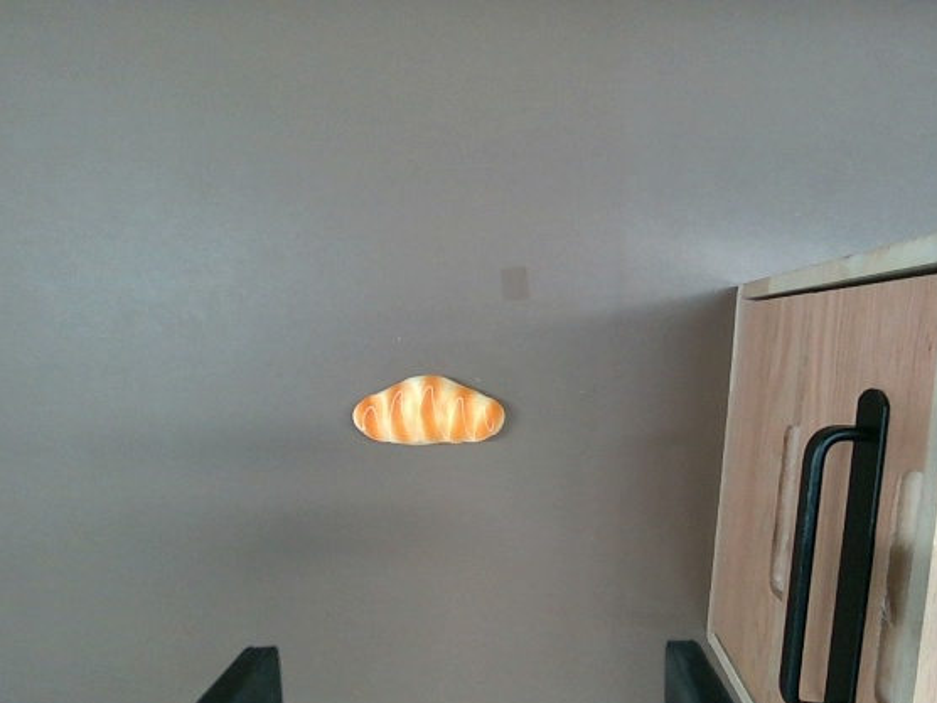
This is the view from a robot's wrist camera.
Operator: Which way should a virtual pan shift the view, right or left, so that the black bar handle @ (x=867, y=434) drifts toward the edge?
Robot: left
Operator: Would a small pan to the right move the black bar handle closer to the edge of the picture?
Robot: no
